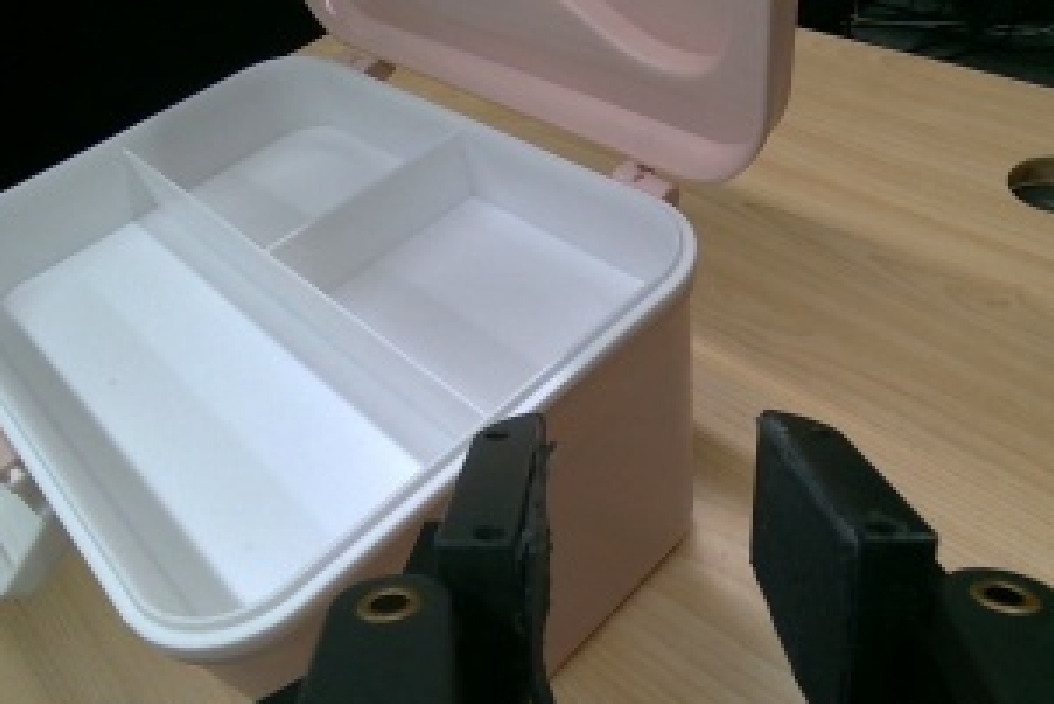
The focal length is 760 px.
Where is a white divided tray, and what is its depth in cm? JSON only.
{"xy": [253, 316], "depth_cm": 23.9}
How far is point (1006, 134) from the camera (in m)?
0.42
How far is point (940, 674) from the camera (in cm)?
6.8
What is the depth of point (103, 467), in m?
0.21
